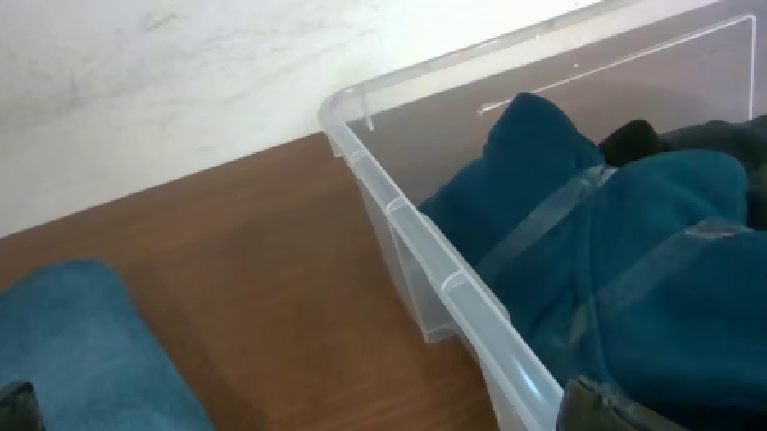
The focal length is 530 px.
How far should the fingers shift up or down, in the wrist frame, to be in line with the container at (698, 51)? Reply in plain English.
In the end effector frame, the vertical misalignment between the approach axis and the container is 2.0 cm up.

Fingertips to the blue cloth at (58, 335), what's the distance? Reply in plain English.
From the fingertips, the distance to the blue cloth at (58, 335) comes to 28.5 cm.

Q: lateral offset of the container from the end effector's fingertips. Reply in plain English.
The left-right offset of the container with respect to the end effector is 25.1 cm to the right.

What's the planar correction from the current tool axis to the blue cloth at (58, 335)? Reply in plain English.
The alignment correction needed for the blue cloth at (58, 335) in the end effector's frame is 15.5 cm to the left and 13.9 cm down.

